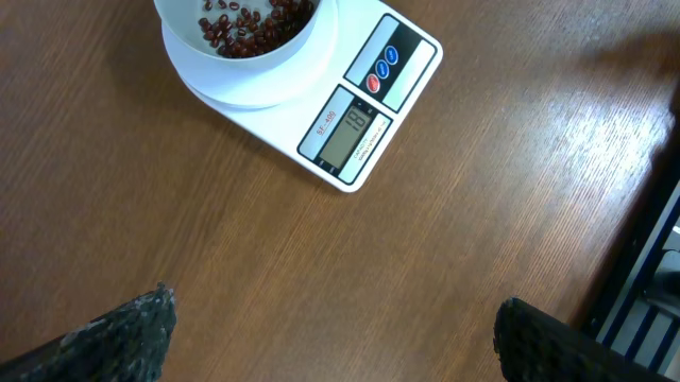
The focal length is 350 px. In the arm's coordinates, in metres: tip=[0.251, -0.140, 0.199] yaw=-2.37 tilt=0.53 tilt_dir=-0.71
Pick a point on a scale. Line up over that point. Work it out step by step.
Scale: pixel (324, 105)
Spot straight below the gripper: (351, 246)
Gap right in the picture ≈ -0.023 m
Gap up in the picture ≈ 0.120 m
Picture right, in the arm's axes = (cos(yaw), sin(yaw)) = (cos(-2.37), sin(-2.37)) = (-0.717, -0.697)
Picture up, in the arm's axes = (-sin(yaw), cos(yaw)) = (0.697, -0.717)
Move = gap right × picture right + gap up × picture up = -0.023 × (-0.717, -0.697) + 0.120 × (0.697, -0.717) = (0.100, -0.070) m
Goal = tip + move = (0.251, -0.140) + (0.100, -0.070) = (0.351, -0.210) m
Distance to move = √(0.100² + (-0.070)²) = 0.122 m
Lined up to begin with (within 0.02 m)? 0.122 ≥ 0.02, so no
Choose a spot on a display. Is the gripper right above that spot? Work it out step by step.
Display: pixel (355, 122)
Spot straight below the gripper: (351, 246)
Gap right in the picture ≈ 0.003 m
Gap up in the picture ≈ 0.106 m
Picture right, in the arm's axes = (cos(yaw), sin(yaw)) = (cos(-2.37), sin(-2.37)) = (-0.717, -0.697)
Picture up, in the arm's axes = (-sin(yaw), cos(yaw)) = (0.697, -0.717)
Move = gap right × picture right + gap up × picture up = 0.003 × (-0.717, -0.697) + 0.106 × (0.697, -0.717) = (0.072, -0.078) m
Goal = tip + move = (0.251, -0.140) + (0.072, -0.078) = (0.323, -0.218) m
Distance to move = √(0.072² + (-0.078)²) = 0.106 m
Lined up (within 0.02 m)? 0.106 ≥ 0.02, so no
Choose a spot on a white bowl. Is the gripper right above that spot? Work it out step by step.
White bowl: pixel (181, 21)
Spot straight below the gripper: (351, 246)
Gap right in the picture ≈ -0.126 m
Gap up in the picture ≈ 0.170 m
Picture right, in the arm's axes = (cos(yaw), sin(yaw)) = (cos(-2.37), sin(-2.37)) = (-0.717, -0.697)
Picture up, in the arm's axes = (-sin(yaw), cos(yaw)) = (0.697, -0.717)
Move = gap right × picture right + gap up × picture up = -0.126 × (-0.717, -0.697) + 0.170 × (0.697, -0.717) = (0.209, -0.034) m
Goal = tip + move = (0.251, -0.140) + (0.209, -0.034) = (0.460, -0.174) m
Distance to move = √(0.209² + (-0.034)²) = 0.212 m
Lined up (within 0.02 m)? 0.212 ≥ 0.02, so no
